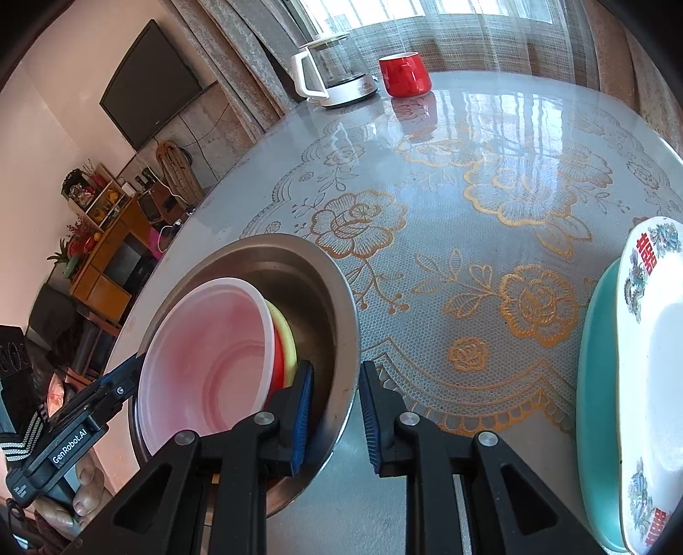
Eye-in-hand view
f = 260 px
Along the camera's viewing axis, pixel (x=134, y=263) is 230 centimeters out.
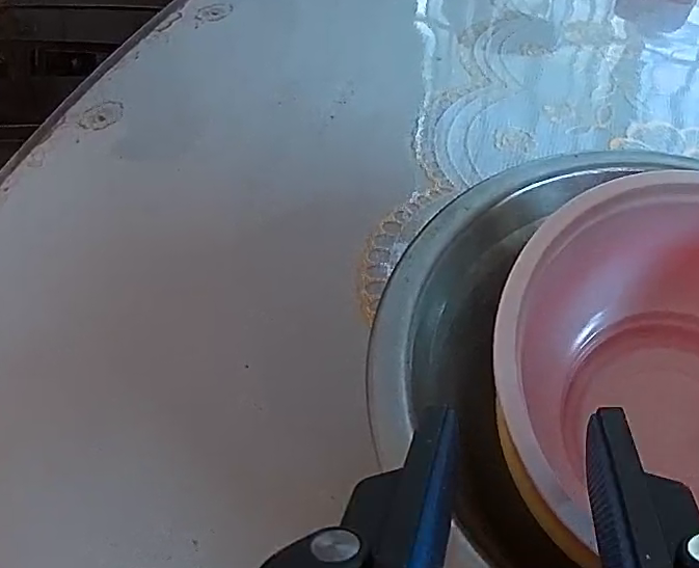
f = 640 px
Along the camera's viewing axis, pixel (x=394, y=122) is 31 centimeters out.
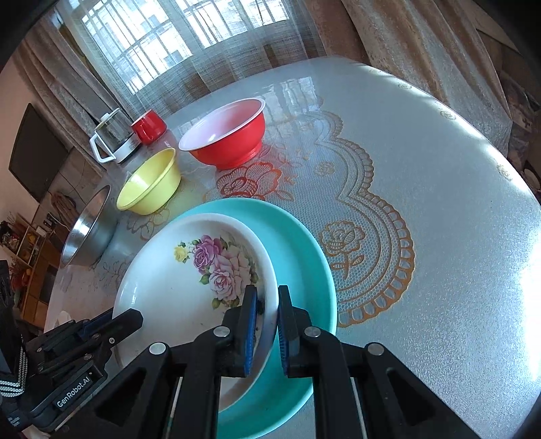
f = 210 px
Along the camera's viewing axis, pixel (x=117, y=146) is 50 centimeters out.
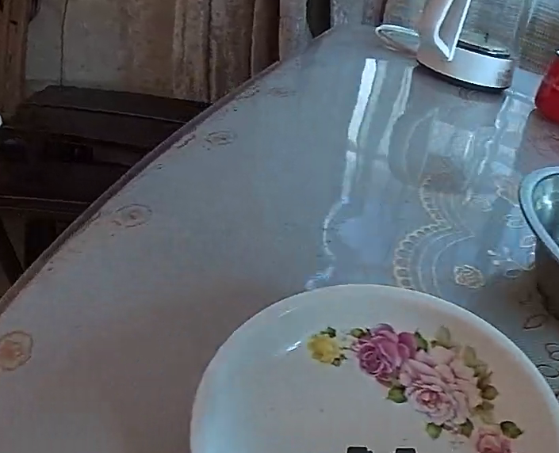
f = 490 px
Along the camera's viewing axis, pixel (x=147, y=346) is 23 centimeters out.
